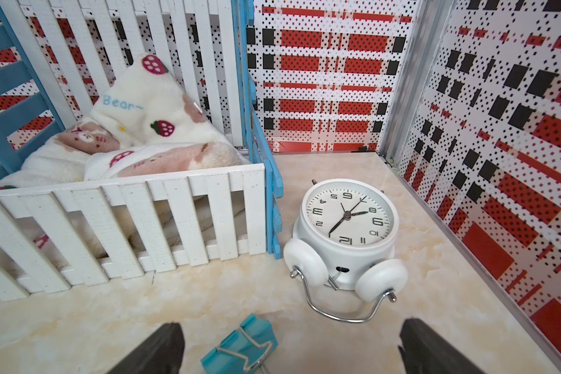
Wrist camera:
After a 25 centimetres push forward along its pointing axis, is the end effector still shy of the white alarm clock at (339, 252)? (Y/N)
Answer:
N.
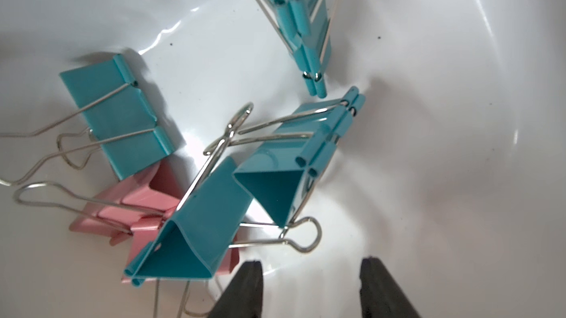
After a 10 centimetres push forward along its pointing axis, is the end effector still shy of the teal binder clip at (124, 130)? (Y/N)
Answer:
N.
